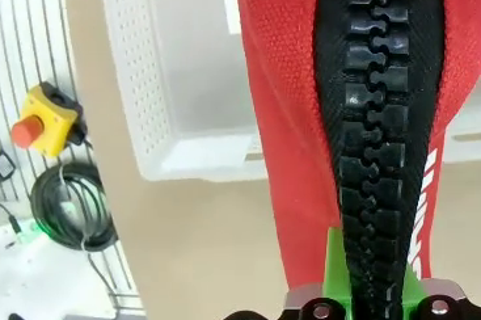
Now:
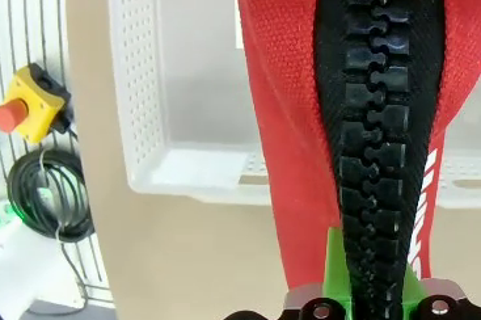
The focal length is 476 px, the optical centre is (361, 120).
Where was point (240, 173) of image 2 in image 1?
[246, 152]
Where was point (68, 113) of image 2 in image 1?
[82, 125]
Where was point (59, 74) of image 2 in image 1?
[70, 89]
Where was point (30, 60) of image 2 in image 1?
[41, 79]
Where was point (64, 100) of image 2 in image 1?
[77, 112]
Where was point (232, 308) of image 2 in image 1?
[256, 294]
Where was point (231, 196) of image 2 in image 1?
[239, 173]
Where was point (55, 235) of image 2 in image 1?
[81, 246]
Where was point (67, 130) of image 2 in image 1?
[83, 141]
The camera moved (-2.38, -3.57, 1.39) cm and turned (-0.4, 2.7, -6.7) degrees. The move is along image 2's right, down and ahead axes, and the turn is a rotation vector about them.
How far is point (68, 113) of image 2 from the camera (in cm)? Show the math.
In image 1: (82, 125)
Lens distortion: too large to triangulate
Depth by eye ≈ 56.3 cm
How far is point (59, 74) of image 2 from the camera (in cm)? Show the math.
In image 1: (70, 89)
Lens distortion: too large to triangulate
Depth by eye ≈ 55.3 cm
